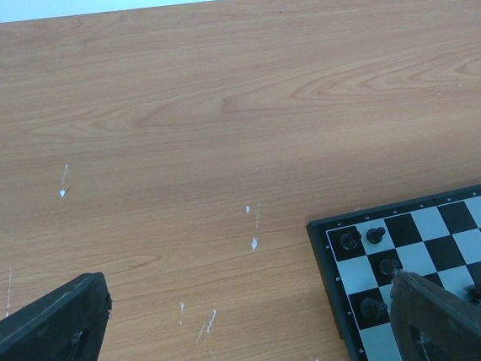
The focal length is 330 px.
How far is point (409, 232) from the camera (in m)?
0.340
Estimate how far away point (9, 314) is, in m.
0.310
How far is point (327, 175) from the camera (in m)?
0.382
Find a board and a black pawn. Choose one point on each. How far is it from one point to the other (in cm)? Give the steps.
Board: at (455, 238), depth ≈ 33.8 cm
Black pawn: at (372, 308), depth ≈ 29.9 cm
Gap in the image plane ≈ 11.6 cm
Depth gap = 33.8 − 29.9 = 3.9 cm
Distance = √(gap in the image plane² + depth gap²) = √(11.6² + 3.9²) = 12.2 cm
